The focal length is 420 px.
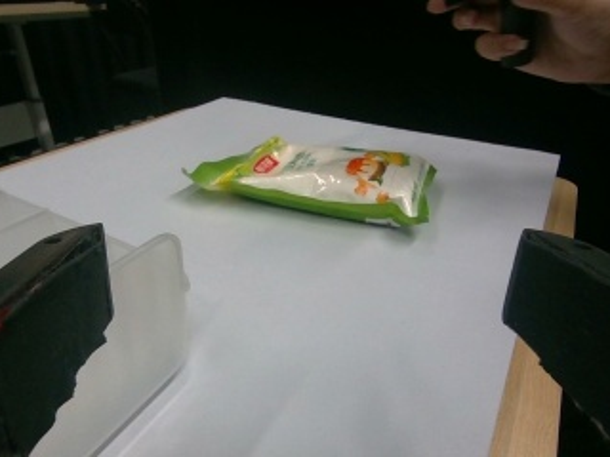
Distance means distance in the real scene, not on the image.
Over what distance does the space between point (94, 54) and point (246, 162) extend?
2.185m

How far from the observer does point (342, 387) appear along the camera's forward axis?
21.3 cm

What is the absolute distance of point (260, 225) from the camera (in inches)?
13.75

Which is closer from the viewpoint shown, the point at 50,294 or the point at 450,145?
the point at 50,294

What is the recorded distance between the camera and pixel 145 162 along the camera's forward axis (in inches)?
18.04

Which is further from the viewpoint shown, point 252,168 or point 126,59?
point 126,59

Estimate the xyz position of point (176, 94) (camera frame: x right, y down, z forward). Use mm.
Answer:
(-454, -473, 1420)

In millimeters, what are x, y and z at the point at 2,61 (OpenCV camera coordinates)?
(-1209, -669, 1545)

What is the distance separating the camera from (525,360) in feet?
0.776

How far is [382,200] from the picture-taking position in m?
0.339

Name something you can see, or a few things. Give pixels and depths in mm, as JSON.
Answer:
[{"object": "bag", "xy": [321, 179], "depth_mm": 361}, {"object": "tray", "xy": [8, 237], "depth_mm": 215}]

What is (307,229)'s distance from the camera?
346mm

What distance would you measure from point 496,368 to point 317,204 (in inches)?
7.07

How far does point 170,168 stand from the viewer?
44.7 centimetres

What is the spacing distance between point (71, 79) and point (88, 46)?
19.3 centimetres

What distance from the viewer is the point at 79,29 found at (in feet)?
6.594

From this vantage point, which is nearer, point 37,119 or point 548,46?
point 548,46

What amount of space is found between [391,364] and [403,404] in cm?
2.5
